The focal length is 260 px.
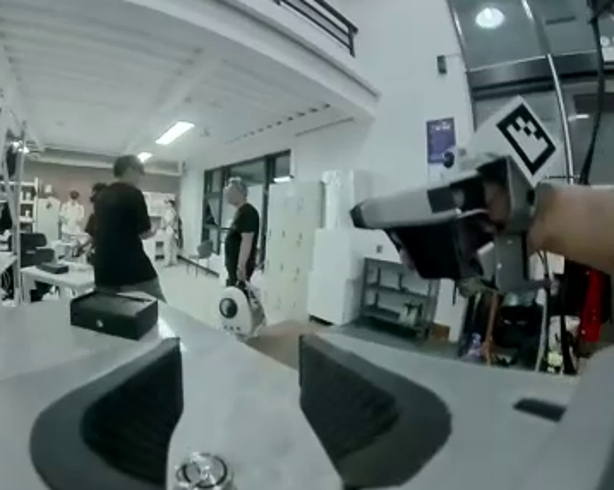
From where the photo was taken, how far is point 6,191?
0.84 metres

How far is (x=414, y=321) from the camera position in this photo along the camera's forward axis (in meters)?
2.43

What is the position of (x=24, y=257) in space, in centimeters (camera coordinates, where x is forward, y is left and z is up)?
(161.1, 271.7, -22.6)

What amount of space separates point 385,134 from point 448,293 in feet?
6.12

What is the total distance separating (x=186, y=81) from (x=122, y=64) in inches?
27.78

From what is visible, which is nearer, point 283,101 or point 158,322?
point 158,322

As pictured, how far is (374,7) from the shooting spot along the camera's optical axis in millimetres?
2675

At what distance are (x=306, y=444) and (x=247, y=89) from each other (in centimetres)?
326.2

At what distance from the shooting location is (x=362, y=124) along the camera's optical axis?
3113 mm

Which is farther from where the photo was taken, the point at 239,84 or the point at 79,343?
the point at 239,84

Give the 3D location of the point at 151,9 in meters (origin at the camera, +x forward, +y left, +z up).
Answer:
(0.980, 0.850, 1.422)

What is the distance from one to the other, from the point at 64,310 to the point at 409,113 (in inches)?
131.43

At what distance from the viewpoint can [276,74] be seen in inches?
77.57

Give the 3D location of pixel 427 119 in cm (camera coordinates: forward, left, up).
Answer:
(257.6, -134.9, 129.6)

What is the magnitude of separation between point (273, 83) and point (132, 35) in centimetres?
158.3

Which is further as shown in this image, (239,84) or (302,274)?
(302,274)

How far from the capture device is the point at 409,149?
276.4 cm

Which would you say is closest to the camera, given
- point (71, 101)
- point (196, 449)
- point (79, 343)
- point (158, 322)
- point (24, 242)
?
point (196, 449)

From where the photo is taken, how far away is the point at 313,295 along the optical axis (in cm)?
309.8

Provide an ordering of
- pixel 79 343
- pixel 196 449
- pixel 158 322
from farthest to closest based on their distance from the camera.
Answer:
1. pixel 158 322
2. pixel 79 343
3. pixel 196 449

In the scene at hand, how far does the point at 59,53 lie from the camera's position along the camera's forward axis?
4.273ft

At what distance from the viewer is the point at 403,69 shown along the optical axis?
2.64 metres

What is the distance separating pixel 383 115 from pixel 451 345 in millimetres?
2589
